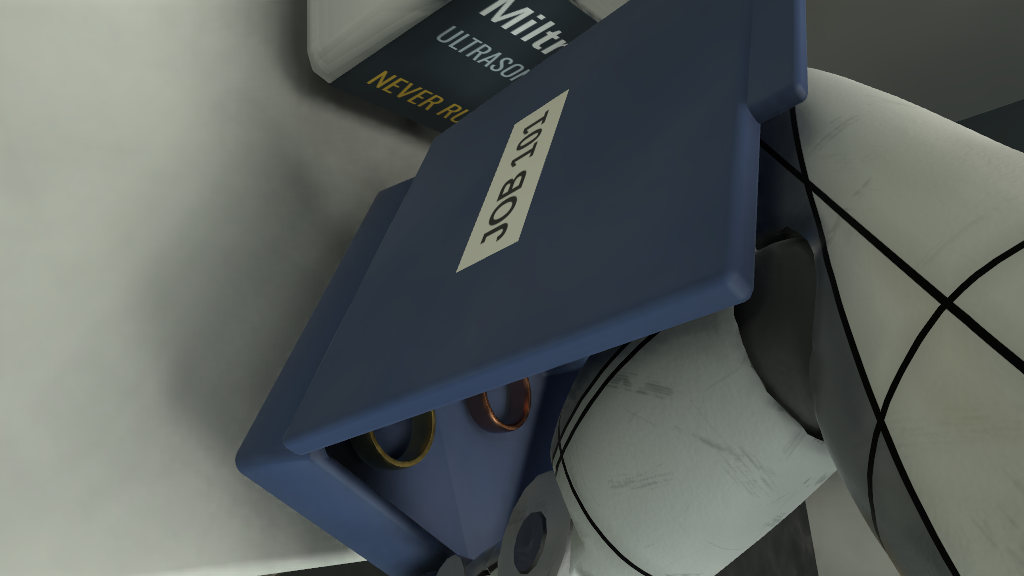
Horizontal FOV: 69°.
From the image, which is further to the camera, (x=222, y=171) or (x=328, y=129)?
(x=328, y=129)

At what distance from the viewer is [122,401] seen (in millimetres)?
158

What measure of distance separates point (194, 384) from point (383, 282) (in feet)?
0.202

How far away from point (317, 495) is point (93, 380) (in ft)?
0.179

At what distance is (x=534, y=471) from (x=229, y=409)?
8.5cm

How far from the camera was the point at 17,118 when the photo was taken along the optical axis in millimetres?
156

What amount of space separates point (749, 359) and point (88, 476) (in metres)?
0.133

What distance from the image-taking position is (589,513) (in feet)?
0.318

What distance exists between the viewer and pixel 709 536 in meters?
0.091

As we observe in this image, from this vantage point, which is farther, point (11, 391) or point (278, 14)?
point (278, 14)

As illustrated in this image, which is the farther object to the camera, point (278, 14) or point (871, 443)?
point (278, 14)

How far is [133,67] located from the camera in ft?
0.584

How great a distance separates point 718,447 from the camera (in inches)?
3.34

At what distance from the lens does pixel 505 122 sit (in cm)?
15.0

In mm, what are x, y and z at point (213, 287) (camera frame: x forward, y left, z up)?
(180, 72, 0)

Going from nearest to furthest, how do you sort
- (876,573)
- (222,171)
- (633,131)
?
(633,131), (222,171), (876,573)

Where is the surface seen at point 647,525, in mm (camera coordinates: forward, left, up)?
(92, -17, -29)

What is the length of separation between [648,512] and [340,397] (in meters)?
0.054

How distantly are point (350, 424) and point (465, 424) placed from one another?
8.8 cm

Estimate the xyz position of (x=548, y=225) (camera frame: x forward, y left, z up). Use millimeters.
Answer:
(106, -5, 9)

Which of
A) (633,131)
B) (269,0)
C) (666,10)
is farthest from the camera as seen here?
(269,0)

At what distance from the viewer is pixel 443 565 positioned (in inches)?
5.70

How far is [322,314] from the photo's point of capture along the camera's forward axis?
16.5 cm
